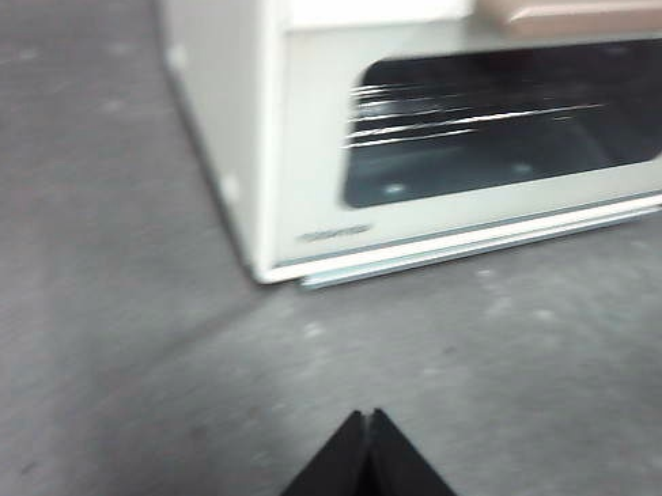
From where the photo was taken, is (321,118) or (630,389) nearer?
(321,118)

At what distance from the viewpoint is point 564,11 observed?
0.229 meters

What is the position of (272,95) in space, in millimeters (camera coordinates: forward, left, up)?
(253, 23, 61)

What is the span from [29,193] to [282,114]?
0.212 m

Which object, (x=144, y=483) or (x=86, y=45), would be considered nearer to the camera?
(x=144, y=483)

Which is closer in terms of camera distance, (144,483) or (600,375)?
(144,483)

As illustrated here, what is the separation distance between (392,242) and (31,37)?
1.121 feet

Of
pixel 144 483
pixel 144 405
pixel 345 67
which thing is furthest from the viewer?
pixel 144 405

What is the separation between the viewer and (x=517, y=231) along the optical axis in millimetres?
385

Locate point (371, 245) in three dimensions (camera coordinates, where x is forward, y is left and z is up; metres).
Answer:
(0.351, -0.023, 0.002)

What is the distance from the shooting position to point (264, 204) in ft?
0.974

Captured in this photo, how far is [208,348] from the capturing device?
33.4 centimetres

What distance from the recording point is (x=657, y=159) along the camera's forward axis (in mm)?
384

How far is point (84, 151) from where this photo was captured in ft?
1.393

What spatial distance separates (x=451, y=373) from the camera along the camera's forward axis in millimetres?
340

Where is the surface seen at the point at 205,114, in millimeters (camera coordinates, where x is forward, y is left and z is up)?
(364, 71, 76)

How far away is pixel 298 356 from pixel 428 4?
7.46 inches

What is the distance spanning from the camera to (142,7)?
552 mm

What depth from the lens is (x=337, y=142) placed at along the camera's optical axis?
0.932ft

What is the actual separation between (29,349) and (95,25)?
0.310 meters

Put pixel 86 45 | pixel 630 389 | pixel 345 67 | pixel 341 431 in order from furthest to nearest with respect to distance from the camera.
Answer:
pixel 86 45
pixel 630 389
pixel 345 67
pixel 341 431

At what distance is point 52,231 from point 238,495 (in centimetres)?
19.6

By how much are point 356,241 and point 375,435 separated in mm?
240
